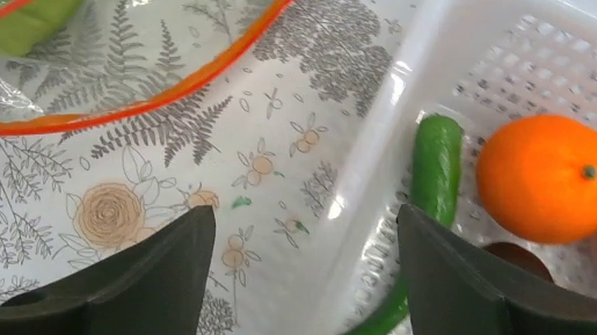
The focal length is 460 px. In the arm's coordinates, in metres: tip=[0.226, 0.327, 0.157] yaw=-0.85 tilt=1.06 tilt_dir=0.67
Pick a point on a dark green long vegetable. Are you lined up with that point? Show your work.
Dark green long vegetable: pixel (436, 164)
Where the gripper would land if it went straight down: (286, 228)
Error right in the image: about 0.085 m
Error up in the image: about 0.037 m
Image right, in the arm's axes = (cos(yaw), sin(yaw)) = (cos(-0.85), sin(-0.85)) = (0.660, -0.751)
Image up, in the arm's axes = (-sin(yaw), cos(yaw)) = (0.751, 0.660)
Move = error right * image right + error up * image up = 0.085 * (0.660, -0.751) + 0.037 * (0.751, 0.660) = (0.084, -0.039) m
Goal = tip + move = (0.226, 0.327) + (0.084, -0.039) = (0.310, 0.288) m
Length of the move = sqrt(0.084^2 + (-0.039)^2) = 0.093 m
Lined up (within 0.02 m)? 0.093 >= 0.02, so no
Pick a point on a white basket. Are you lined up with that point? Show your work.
White basket: pixel (506, 43)
Where the gripper would land if it went straight down: (286, 228)
Error right in the image: about 0.117 m
Error up in the image: about 0.100 m
Image right, in the arm's axes = (cos(yaw), sin(yaw)) = (cos(-0.85), sin(-0.85)) = (0.660, -0.751)
Image up, in the arm's axes = (-sin(yaw), cos(yaw)) = (0.751, 0.660)
Move = error right * image right + error up * image up = 0.117 * (0.660, -0.751) + 0.100 * (0.751, 0.660) = (0.152, -0.022) m
Goal = tip + move = (0.226, 0.327) + (0.152, -0.022) = (0.378, 0.305) m
Length of the move = sqrt(0.152^2 + (-0.022)^2) = 0.154 m
Lined up (within 0.02 m)? 0.154 >= 0.02, so no
